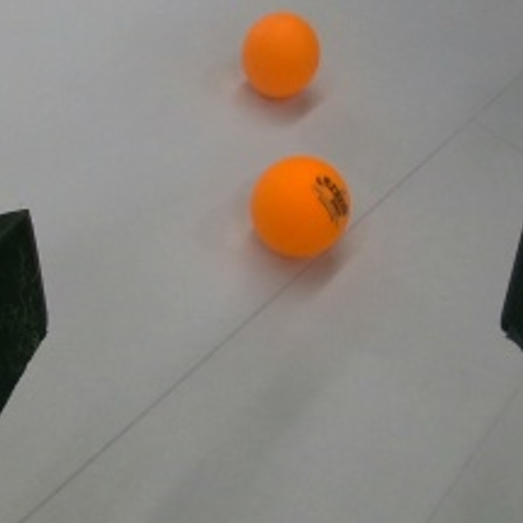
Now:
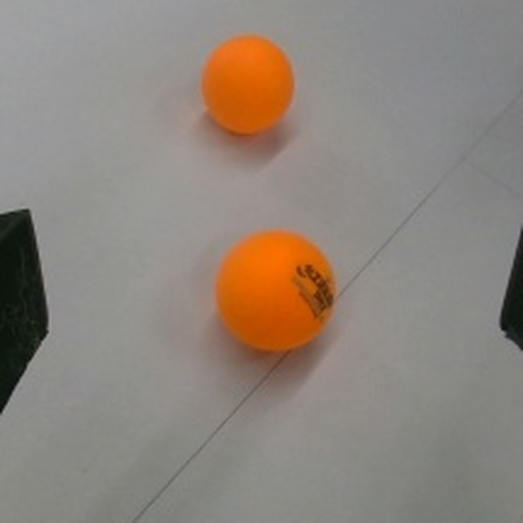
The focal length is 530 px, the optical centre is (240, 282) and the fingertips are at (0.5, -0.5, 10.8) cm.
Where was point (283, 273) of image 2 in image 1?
[305, 183]
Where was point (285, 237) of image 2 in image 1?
[307, 159]
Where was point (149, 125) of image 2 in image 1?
[196, 93]
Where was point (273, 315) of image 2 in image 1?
[296, 216]
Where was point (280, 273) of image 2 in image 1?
[303, 183]
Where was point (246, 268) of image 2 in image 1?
[274, 182]
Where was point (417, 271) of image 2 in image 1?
[426, 207]
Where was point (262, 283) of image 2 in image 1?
[287, 192]
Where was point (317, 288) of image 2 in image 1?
[333, 196]
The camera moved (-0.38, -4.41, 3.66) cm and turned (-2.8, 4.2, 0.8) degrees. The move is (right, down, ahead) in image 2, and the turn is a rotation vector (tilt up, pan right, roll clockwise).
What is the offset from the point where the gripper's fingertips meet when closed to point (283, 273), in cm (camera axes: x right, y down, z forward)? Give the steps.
Same point in image 1: (305, 183)
Lens distortion: small
With the camera's turn undone = (305, 183) rotated by (2.8, -4.2, -0.8) degrees = (265, 156)
Parallax in y = 156 - 273 = -117 px
Pixels from centre = 156 - 282 = -126 px
Depth = (focal length * move down - pixels from centre * move ahead) / parallax = (530 * (-4.41) - (-126) * 3.66) / (-117) = (-2337.3 - (-461.16)) / (-117) = -1876.14 / (-117) = 16.0 cm
Right of the camera = (x - centre x) * depth / focal length = (283 - 240) * 16.0 / 530 = 1.3 cm
Down from the camera = (y - centre y) * depth / focal length = (273 - 282) * 16.0 / 530 = -0.3 cm
Offset = (right, down, depth) - fingertips = (1.3, -0.3, 16.0) - (0.5, -0.5, 10.8) = (0.8, 0.2, 5.2) cm
Would the fingertips close on that exact spot? no
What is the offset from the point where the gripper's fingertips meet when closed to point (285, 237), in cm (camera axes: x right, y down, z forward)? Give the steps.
Same point in image 1: (307, 159)
Lens distortion: small
With the camera's turn undone = (307, 159) rotated by (2.8, -4.2, -0.8) degrees = (267, 132)
Parallax in y = 132 - 237 = -105 px
Pixels from centre = 132 - 282 = -150 px
Depth = (focal length * move down - pixels from centre * move ahead) / parallax = (530 * (-4.41) - (-150) * 3.66) / (-105) = (-2337.3 - (-549)) / (-105) = -1788.3 / (-105) = 17.0 cm
Right of the camera = (x - centre x) * depth / focal length = (285 - 240) * 17.0 / 530 = 1.4 cm
Down from the camera = (y - centre y) * depth / focal length = (237 - 282) * 17.0 / 530 = -1.4 cm
Offset = (right, down, depth) - fingertips = (1.4, -1.4, 17.0) - (0.5, -0.5, 10.8) = (0.9, -0.9, 6.2) cm
Would the fingertips close on that exact spot? no
